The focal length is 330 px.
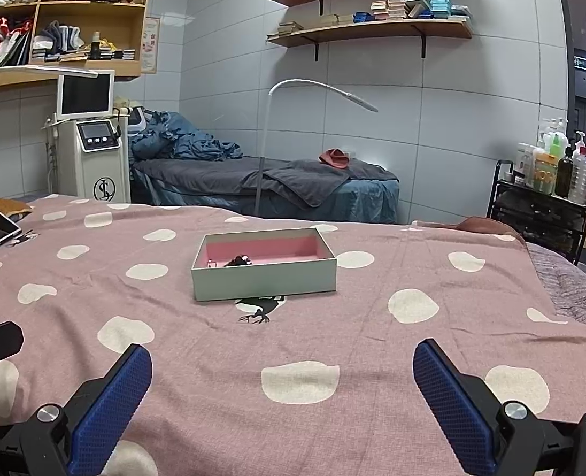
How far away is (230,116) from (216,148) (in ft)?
1.83

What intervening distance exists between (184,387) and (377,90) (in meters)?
1.70

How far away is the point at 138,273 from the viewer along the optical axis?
1.580ft

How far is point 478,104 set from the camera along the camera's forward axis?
49.13 inches

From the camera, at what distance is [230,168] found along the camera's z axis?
5.432 feet

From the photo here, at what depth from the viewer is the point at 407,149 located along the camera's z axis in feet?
5.08

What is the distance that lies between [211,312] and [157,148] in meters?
1.92

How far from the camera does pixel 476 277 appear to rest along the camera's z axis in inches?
17.76

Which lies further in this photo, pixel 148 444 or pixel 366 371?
pixel 366 371

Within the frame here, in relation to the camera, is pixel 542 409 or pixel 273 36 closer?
pixel 542 409

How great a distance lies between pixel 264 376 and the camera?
0.28 m

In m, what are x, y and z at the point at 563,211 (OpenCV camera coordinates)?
(0.816, -0.089, 0.738)

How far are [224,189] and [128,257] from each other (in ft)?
2.95

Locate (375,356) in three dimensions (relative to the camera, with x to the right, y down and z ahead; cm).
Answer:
(8.1, 11.5, 29.9)

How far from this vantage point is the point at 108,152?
4.847 ft

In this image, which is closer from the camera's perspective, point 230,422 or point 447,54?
point 230,422

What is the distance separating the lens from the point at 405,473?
172 mm

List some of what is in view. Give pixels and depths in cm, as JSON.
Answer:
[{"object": "pale green box", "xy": [265, 278], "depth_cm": 43.8}, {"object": "pink spotted cover", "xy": [337, 345], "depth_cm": 32.5}, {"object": "white machine", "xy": [94, 158], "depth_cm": 140.6}]
